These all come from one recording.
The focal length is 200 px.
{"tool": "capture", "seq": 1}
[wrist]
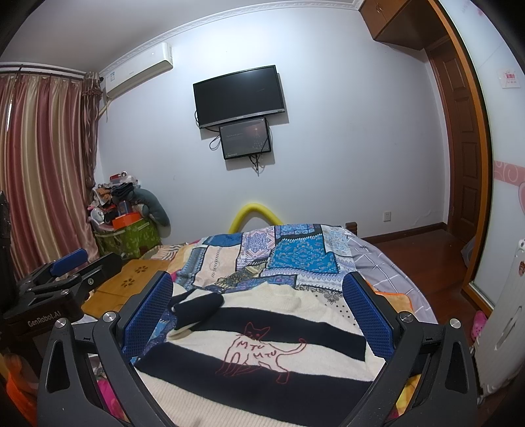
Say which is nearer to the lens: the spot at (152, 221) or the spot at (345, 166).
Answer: the spot at (345, 166)
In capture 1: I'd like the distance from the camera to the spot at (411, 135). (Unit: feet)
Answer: ~4.6 feet
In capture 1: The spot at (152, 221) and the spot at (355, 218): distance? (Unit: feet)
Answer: ~6.4 feet
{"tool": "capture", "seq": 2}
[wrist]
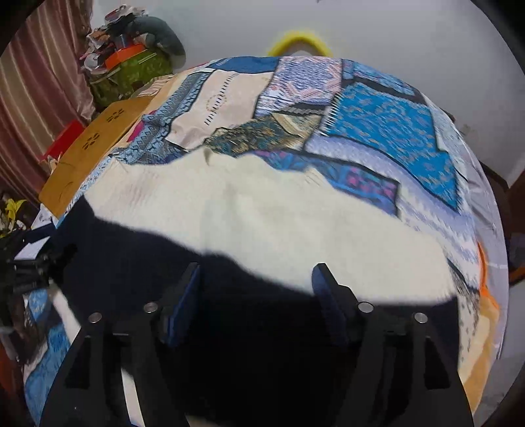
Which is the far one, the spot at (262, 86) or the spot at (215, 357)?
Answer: the spot at (262, 86)
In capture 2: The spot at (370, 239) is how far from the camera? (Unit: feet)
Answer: ~0.4 feet
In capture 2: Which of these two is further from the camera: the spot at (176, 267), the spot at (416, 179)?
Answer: the spot at (416, 179)
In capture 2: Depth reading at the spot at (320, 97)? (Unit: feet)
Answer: ~1.0 feet
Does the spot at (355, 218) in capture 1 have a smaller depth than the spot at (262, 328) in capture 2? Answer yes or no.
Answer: no
